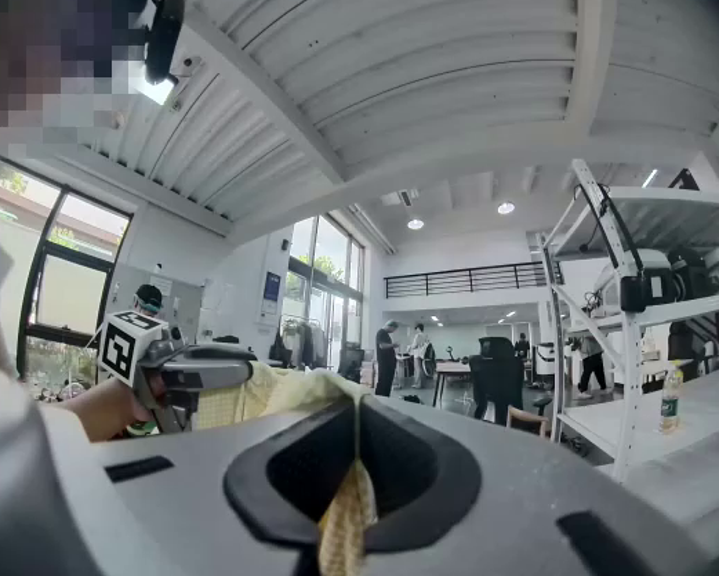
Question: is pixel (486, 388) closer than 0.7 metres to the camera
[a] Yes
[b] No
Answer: b

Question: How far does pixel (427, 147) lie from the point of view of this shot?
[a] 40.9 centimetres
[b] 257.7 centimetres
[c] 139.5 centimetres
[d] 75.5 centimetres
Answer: c

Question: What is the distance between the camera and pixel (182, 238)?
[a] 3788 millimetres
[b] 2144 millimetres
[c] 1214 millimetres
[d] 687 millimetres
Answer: b

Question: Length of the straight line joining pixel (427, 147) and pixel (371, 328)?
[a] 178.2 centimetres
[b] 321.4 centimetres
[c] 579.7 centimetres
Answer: c

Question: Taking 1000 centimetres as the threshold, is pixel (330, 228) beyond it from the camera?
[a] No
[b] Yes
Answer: a

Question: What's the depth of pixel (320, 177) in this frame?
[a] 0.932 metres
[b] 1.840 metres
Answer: b

